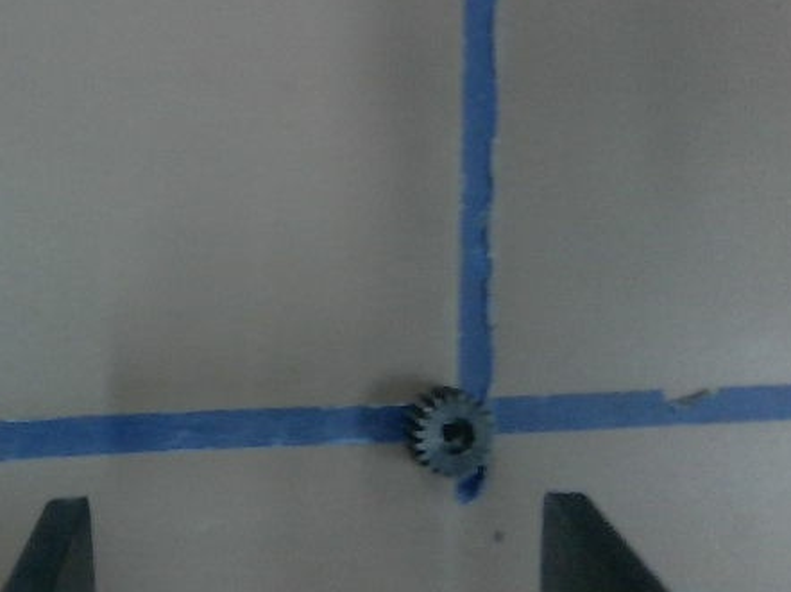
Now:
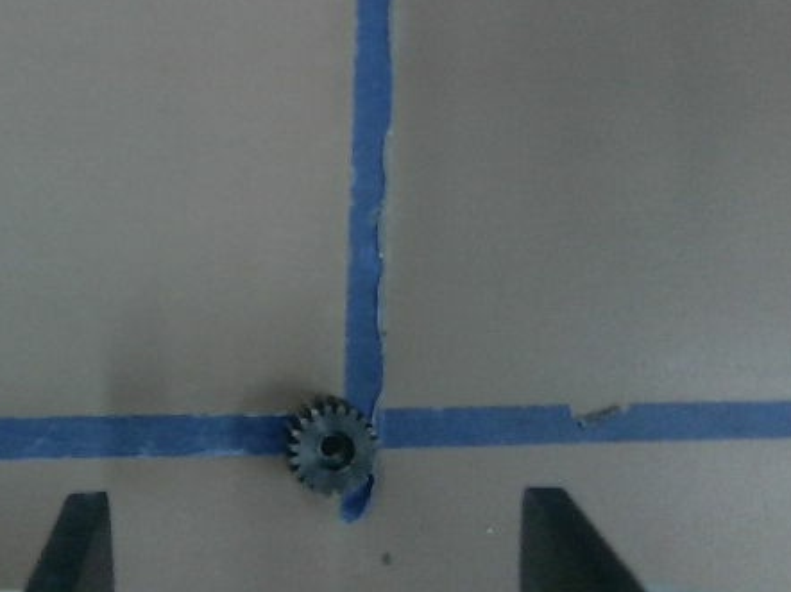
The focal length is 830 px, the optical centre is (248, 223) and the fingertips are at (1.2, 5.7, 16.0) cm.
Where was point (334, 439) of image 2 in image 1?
[454, 426]
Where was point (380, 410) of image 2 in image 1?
[491, 398]
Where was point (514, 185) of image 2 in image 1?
[610, 186]
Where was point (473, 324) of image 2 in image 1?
[573, 316]
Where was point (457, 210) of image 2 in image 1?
[557, 210]
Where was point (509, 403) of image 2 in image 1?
[607, 389]
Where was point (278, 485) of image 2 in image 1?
[400, 469]
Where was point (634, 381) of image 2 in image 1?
[721, 367]
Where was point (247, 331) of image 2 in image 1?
[372, 329]
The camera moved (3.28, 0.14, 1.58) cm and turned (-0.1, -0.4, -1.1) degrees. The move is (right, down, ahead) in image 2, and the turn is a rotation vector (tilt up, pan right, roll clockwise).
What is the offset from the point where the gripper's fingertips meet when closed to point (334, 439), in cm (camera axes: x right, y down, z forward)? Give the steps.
Same point in image 1: (454, 426)
Lens distortion: small
Without the rotation = (454, 426) rotated by (0.1, 0.4, 1.1) degrees = (456, 429)
Disparity in x = 456 - 334 = 122 px
Pixels from centre = 456 - 248 = 208 px
Depth = (focal length · move right - pixels from centre · move ahead) / disparity = (830 · 3.28 - 208 · 1.58) / 122 = (2722.4 - 328.64) / 122 = 2393.76 / 122 = 19.6 cm
Right of the camera = (x - centre x) · depth / focal length = (334 - 248) · 19.6 / 830 = 2.0 cm
Down from the camera = (y - centre y) · depth / focal length = (439 - 223) · 19.6 / 830 = 5.1 cm
Offset = (right, down, depth) - fingertips = (2.0, 5.1, 19.6) - (1.2, 5.7, 16.0) = (0.8, -0.6, 3.6) cm
Between the fingers? no
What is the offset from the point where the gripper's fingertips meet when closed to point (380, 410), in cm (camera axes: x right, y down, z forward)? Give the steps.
Same point in image 1: (491, 398)
Lens distortion: small
Without the rotation = (491, 398) rotated by (0.1, 0.4, 1.1) degrees = (494, 402)
Disparity in x = 494 - 380 = 114 px
Pixels from centre = 494 - 248 = 246 px
Depth = (focal length · move right - pixels from centre · move ahead) / disparity = (830 · 3.28 - 246 · 1.58) / 114 = (2722.4 - 388.68) / 114 = 2333.72 / 114 = 20.5 cm
Right of the camera = (x - centre x) · depth / focal length = (380 - 248) · 20.5 / 830 = 3.3 cm
Down from the camera = (y - centre y) · depth / focal length = (410 - 223) · 20.5 / 830 = 4.6 cm
Offset = (right, down, depth) - fingertips = (3.3, 4.6, 20.5) - (1.2, 5.7, 16.0) = (2.1, -1.1, 4.5) cm
Between the fingers? no
